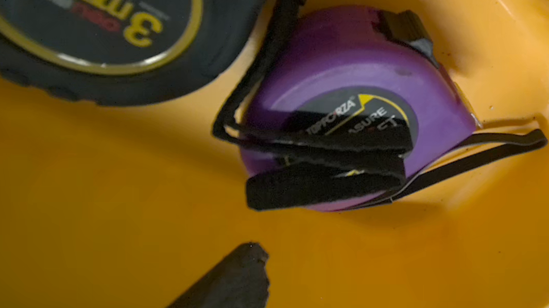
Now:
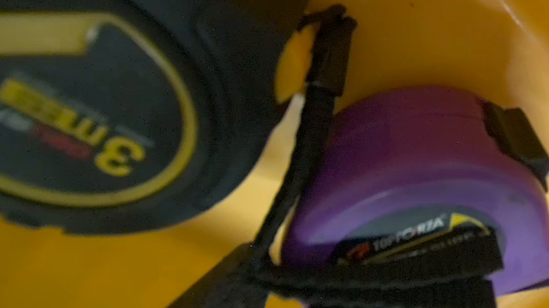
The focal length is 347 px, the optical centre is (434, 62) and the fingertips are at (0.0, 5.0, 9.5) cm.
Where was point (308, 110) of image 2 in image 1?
[279, 8]
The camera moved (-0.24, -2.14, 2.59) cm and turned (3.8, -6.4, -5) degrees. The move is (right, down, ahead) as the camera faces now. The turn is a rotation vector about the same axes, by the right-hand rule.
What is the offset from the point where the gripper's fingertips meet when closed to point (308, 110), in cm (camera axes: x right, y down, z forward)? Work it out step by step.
In image 1: (279, 8)
Lens distortion: small, but non-square pixels can throw off triangulation
Depth ≈ 7.8 cm
Right of the camera = (x − centre x) × depth / focal length = (308 − 434) × 7.8 / 347 = -2.8 cm
Down from the camera = (y − centre y) × depth / focal length = (110 − 62) × 7.8 / 347 = 1.1 cm
From the fingertips = (right, down, depth) − fingertips = (-2.8, 1.1, 7.8) − (0.0, 5.0, 9.5) = (-2.8, -3.9, -1.7) cm
If I closed now, would that point be between the fingertips? no
